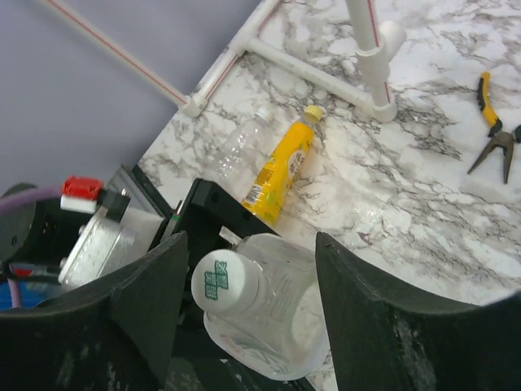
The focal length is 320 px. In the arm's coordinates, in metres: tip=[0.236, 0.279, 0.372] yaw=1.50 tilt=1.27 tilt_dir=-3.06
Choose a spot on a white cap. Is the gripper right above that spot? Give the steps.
White cap: at (226, 281)
Going straight down, the gripper lands at: (291, 256)
Error right in the image ≈ -0.010 m
Error up in the image ≈ -0.019 m
Image right, in the arm's axes = (cos(yaw), sin(yaw)) = (cos(1.50), sin(1.50)) = (0.071, 0.997)
Image up, in the arm's axes = (-sin(yaw), cos(yaw)) = (-0.997, 0.071)
Move = error right · image right + error up · image up = -0.010 · (0.071, 0.997) + (-0.019) · (-0.997, 0.071) = (0.018, -0.011) m
Goal = tip + move = (0.236, 0.279) + (0.018, -0.011) = (0.254, 0.268) m
Length of the move = √(0.018² + (-0.011)²) = 0.021 m
Lined up (within 0.02 m)? 0.021 ≥ 0.02, so no
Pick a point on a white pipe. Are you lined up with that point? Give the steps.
White pipe: at (359, 98)
Going straight down, the gripper lands at: (291, 256)
Error right in the image ≈ 0.019 m
Error up in the image ≈ 0.293 m
Image right, in the arm's axes = (cos(yaw), sin(yaw)) = (cos(1.50), sin(1.50)) = (0.071, 0.997)
Image up, in the arm's axes = (-sin(yaw), cos(yaw)) = (-0.997, 0.071)
Move = error right · image right + error up · image up = 0.019 · (0.071, 0.997) + 0.293 · (-0.997, 0.071) = (-0.291, 0.040) m
Goal = tip + move = (0.236, 0.279) + (-0.291, 0.040) = (-0.055, 0.319) m
Length of the move = √((-0.291)² + 0.040²) = 0.294 m
Lined up (within 0.02 m)? 0.294 ≥ 0.02, so no
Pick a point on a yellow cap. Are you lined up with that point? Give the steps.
Yellow cap: at (313, 113)
Going straight down, the gripper lands at: (291, 256)
Error right in the image ≈ -0.056 m, after correcting for the viewing angle (in raw pixels, the point is right of the landing spot)
Error up in the image ≈ 0.287 m
Image right, in the arm's axes = (cos(yaw), sin(yaw)) = (cos(1.50), sin(1.50)) = (0.071, 0.997)
Image up, in the arm's axes = (-sin(yaw), cos(yaw)) = (-0.997, 0.071)
Move = error right · image right + error up · image up = -0.056 · (0.071, 0.997) + 0.287 · (-0.997, 0.071) = (-0.290, -0.035) m
Goal = tip + move = (0.236, 0.279) + (-0.290, -0.035) = (-0.054, 0.244) m
Length of the move = √((-0.290)² + (-0.035)²) = 0.292 m
Lined up (within 0.02 m)? 0.292 ≥ 0.02, so no
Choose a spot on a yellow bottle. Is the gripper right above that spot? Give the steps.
Yellow bottle: at (264, 199)
Going straight down, the gripper lands at: (291, 256)
Error right in the image ≈ -0.133 m
Error up in the image ≈ 0.135 m
Image right, in the arm's axes = (cos(yaw), sin(yaw)) = (cos(1.50), sin(1.50)) = (0.071, 0.997)
Image up, in the arm's axes = (-sin(yaw), cos(yaw)) = (-0.997, 0.071)
Move = error right · image right + error up · image up = -0.133 · (0.071, 0.997) + 0.135 · (-0.997, 0.071) = (-0.144, -0.123) m
Goal = tip + move = (0.236, 0.279) + (-0.144, -0.123) = (0.092, 0.156) m
Length of the move = √((-0.144)² + (-0.123)²) = 0.189 m
Lined up (within 0.02 m)? 0.189 ≥ 0.02, so no
